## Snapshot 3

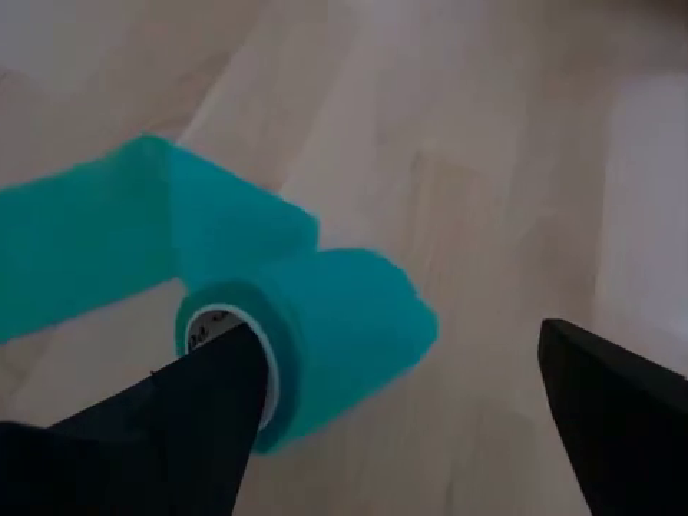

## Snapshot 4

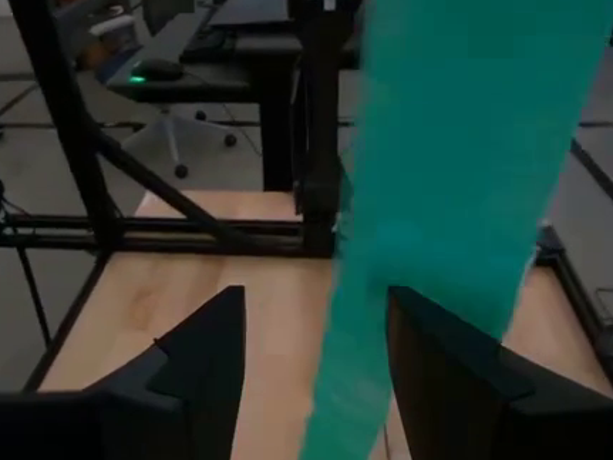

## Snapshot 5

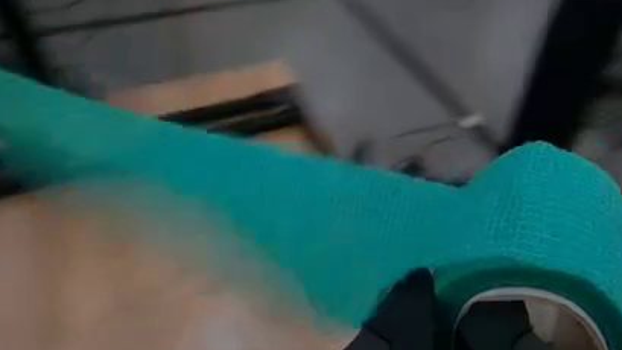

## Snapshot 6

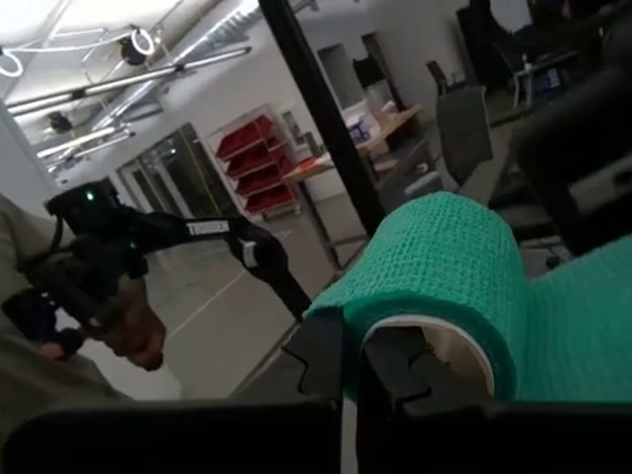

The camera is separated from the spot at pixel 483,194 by 1238 millimeters.
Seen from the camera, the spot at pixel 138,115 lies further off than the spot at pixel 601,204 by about 5459 millimeters.
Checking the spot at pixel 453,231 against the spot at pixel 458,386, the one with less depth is the spot at pixel 458,386.
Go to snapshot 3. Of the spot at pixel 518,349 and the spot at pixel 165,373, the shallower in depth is the spot at pixel 165,373.
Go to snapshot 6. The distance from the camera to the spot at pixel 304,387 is 60 millimeters.
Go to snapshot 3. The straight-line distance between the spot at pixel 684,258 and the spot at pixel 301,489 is 186 millimeters.
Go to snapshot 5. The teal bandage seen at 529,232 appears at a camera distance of 91 millimeters.
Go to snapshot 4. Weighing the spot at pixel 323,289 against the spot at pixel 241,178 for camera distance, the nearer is the spot at pixel 323,289.
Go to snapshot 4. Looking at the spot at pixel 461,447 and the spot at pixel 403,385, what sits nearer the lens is the spot at pixel 461,447.
